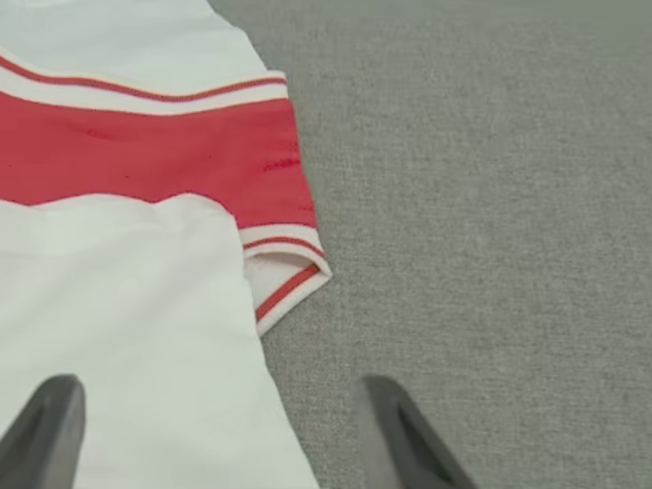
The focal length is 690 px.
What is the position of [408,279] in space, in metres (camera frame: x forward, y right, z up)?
(0.238, 0.026, -0.012)

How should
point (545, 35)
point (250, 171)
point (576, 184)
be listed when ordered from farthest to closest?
point (545, 35) → point (576, 184) → point (250, 171)

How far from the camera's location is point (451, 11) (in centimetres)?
36.1

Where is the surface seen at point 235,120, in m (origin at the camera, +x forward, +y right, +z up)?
(0.260, -0.034, 0.045)

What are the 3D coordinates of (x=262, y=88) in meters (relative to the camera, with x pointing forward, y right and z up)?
(0.271, -0.025, 0.059)

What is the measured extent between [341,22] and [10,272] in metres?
0.201

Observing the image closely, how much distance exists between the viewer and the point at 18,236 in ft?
0.673

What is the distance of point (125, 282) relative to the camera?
199 mm

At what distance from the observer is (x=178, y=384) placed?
0.578ft

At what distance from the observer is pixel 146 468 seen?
0.157 m

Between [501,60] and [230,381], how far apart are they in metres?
0.220

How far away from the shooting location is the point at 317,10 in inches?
13.39

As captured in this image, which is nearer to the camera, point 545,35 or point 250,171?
point 250,171

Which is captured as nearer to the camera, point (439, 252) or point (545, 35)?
point (439, 252)

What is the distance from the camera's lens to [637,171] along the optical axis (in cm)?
30.2

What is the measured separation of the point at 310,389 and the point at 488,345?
62 millimetres

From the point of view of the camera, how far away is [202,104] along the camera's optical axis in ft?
0.863

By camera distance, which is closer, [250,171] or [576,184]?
[250,171]

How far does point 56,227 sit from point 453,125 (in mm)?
164

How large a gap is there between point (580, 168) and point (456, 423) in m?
0.133

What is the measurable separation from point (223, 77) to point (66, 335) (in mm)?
131

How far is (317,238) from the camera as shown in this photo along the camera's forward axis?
0.232 metres

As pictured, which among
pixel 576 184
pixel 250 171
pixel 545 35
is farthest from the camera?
pixel 545 35
